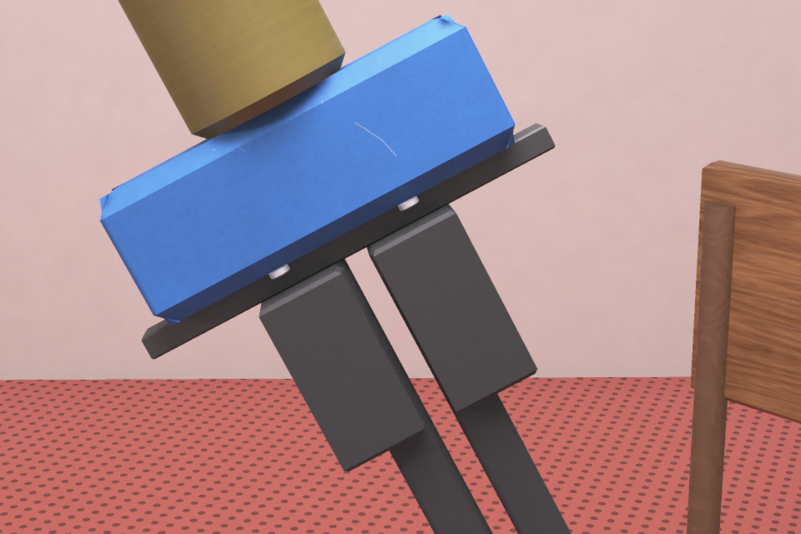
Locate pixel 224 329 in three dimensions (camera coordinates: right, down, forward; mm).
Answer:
(-355, 127, 3017)

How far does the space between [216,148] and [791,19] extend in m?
2.631

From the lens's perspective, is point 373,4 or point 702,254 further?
point 373,4

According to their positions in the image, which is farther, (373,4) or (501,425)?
(373,4)

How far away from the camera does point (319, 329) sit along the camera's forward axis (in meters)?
0.345

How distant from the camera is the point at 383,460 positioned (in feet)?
8.753

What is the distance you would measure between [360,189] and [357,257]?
8.616 ft

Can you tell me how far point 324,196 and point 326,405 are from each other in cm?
4.9

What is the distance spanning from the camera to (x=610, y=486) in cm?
256.3

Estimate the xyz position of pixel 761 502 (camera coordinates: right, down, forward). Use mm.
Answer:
(603, 394, 2498)

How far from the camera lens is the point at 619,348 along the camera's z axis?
9.908 feet

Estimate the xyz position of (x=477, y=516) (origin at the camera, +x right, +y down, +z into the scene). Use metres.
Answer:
(0.019, 0.060, 0.361)

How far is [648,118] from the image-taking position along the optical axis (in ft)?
9.437

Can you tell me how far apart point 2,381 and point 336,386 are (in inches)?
111.07

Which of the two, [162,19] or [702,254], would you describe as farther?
[702,254]

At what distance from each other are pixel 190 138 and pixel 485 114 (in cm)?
260.1

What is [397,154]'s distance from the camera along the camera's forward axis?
34.2 centimetres

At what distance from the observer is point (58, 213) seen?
2.947m

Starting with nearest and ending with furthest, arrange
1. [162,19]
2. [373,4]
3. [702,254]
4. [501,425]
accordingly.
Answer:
[162,19], [501,425], [702,254], [373,4]

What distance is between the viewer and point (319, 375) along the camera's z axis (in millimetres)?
347

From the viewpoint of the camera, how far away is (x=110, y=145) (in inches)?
114.35

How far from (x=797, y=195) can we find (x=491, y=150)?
853 mm

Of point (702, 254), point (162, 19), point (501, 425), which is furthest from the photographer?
point (702, 254)
